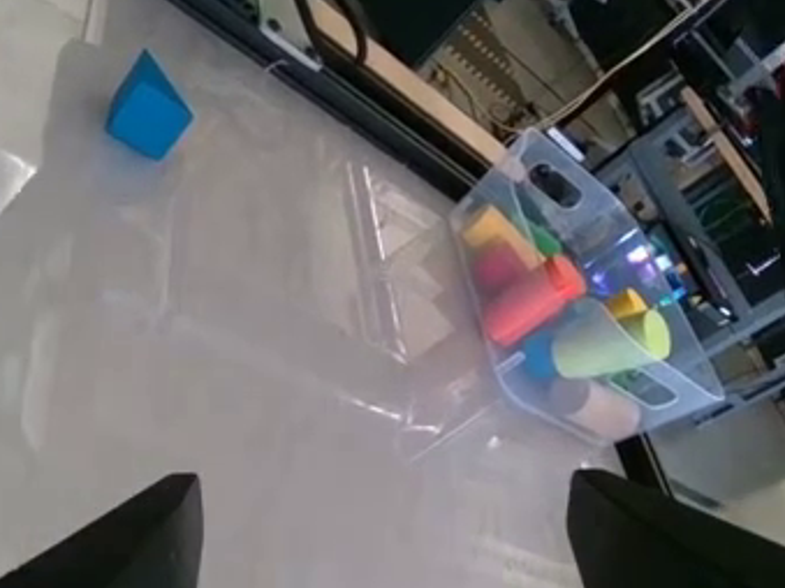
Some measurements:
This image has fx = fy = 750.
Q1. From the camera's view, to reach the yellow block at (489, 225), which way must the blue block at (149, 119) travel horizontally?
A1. Right.

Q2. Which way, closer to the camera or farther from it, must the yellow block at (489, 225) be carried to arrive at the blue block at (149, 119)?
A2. Closer.

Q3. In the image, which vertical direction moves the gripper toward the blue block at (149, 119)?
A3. Up.

